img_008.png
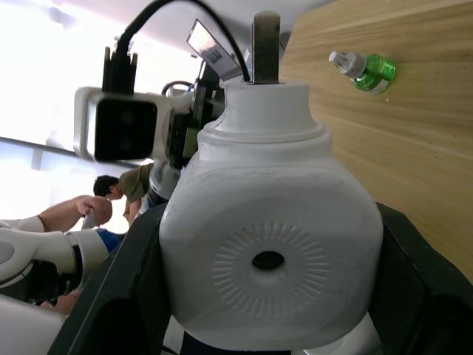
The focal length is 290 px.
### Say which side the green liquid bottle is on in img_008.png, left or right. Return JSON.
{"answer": "right"}

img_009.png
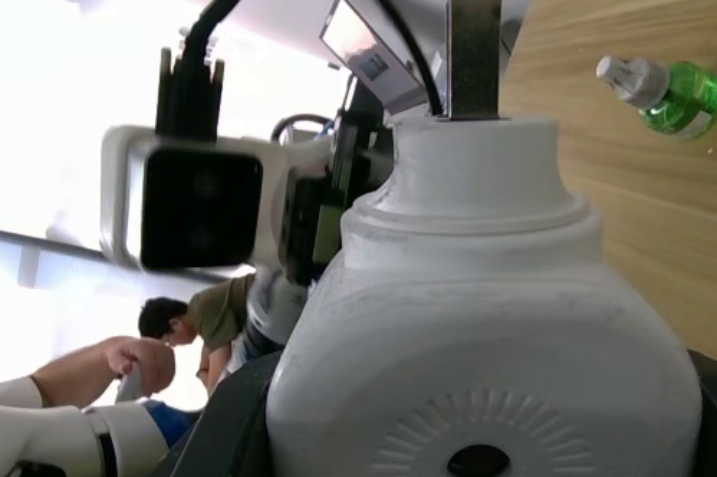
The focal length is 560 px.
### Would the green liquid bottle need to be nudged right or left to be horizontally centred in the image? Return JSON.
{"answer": "left"}

